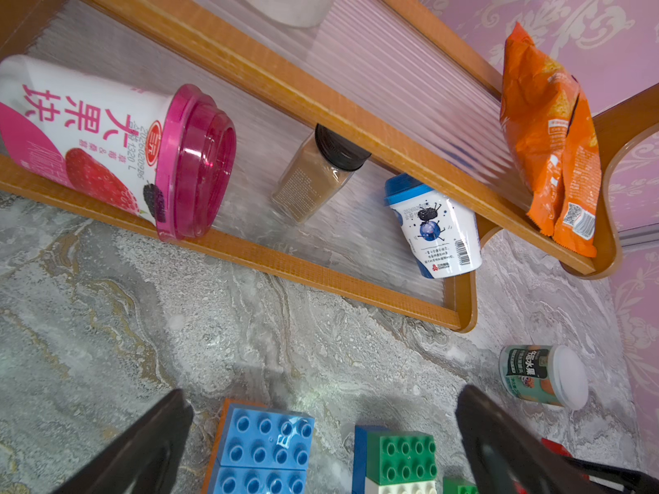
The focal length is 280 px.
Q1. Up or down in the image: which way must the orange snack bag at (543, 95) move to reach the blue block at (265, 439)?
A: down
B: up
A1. A

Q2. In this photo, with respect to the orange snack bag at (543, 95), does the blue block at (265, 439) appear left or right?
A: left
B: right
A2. A

